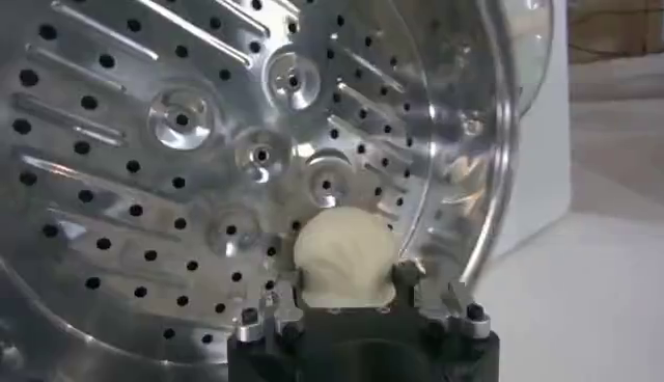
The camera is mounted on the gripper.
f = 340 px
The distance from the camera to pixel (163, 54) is 0.180 m.
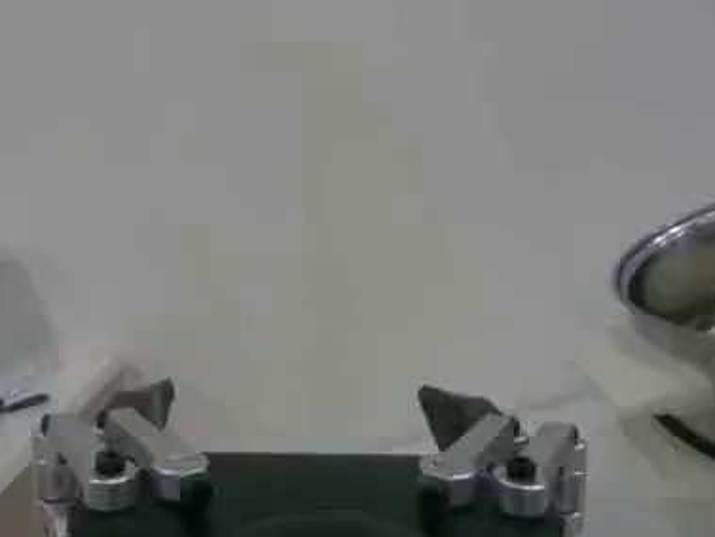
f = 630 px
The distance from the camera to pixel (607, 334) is 0.405 m.
